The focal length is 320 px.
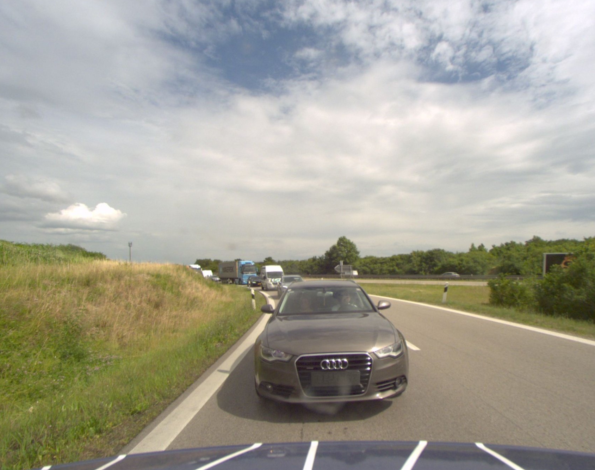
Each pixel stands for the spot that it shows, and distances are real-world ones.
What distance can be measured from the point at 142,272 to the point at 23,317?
11080 mm

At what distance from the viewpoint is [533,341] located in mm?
6914

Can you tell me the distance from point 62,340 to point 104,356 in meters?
1.08

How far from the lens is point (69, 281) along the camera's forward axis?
483 inches

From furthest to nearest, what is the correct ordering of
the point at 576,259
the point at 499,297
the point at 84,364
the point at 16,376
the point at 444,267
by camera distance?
the point at 444,267, the point at 499,297, the point at 576,259, the point at 84,364, the point at 16,376

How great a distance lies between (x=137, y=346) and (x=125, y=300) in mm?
4110

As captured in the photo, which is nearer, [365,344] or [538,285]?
[365,344]

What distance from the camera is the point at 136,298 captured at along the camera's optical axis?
1348 centimetres

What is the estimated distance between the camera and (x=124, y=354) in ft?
27.5

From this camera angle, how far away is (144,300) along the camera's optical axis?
45.8 feet

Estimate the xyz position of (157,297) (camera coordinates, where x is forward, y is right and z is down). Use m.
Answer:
(15.07, -6.46, 2.98)

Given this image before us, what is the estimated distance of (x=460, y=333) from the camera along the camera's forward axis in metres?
8.15

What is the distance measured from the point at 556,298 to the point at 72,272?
22.7m

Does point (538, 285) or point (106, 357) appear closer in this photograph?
point (106, 357)

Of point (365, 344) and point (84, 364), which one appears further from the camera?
point (84, 364)

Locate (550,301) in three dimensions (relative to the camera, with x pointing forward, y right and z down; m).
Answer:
(15.28, 12.92, 3.34)

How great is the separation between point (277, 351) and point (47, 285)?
10910 millimetres

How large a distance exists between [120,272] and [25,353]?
11550 millimetres

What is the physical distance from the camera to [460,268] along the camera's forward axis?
6475 centimetres

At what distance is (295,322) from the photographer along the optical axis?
5.50 m

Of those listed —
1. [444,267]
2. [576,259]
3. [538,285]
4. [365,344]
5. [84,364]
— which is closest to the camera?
[365,344]

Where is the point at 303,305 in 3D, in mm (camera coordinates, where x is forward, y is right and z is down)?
(5508, 127, 1242)

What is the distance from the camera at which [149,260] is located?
99.8 ft
